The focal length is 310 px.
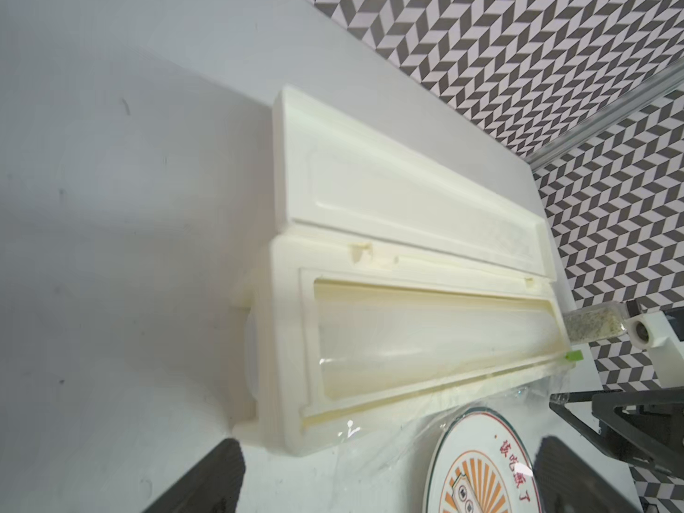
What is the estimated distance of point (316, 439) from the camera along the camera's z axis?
14.3 centimetres

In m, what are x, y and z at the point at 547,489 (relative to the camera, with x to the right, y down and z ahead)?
(0.059, 0.063, 0.086)

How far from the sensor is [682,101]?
22.59 inches

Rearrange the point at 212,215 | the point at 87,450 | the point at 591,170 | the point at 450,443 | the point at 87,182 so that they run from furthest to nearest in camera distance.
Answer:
the point at 591,170
the point at 450,443
the point at 212,215
the point at 87,182
the point at 87,450

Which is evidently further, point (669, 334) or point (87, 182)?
point (669, 334)

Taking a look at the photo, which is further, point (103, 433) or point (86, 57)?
point (86, 57)

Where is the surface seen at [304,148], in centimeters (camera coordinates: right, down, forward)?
(-2.3, -6.4, 19.8)

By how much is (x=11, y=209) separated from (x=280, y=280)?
139 millimetres

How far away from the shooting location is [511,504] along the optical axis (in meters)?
0.310

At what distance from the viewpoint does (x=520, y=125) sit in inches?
26.52

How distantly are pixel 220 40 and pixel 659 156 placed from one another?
0.820 meters

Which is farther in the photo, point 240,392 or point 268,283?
point 240,392

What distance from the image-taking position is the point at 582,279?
2.305ft

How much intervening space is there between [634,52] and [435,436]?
28.30 inches

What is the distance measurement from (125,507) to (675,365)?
41.4 centimetres

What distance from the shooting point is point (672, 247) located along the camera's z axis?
583 millimetres

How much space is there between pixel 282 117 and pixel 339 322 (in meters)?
0.128

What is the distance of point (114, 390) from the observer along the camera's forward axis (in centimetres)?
16.5

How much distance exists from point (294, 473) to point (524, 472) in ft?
0.884

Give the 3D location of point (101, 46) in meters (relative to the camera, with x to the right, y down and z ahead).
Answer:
(-0.163, -0.134, 0.222)

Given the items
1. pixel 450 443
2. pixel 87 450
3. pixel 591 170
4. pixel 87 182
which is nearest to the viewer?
pixel 87 450

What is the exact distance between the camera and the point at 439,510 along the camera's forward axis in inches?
10.19

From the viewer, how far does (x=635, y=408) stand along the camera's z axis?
0.845 feet
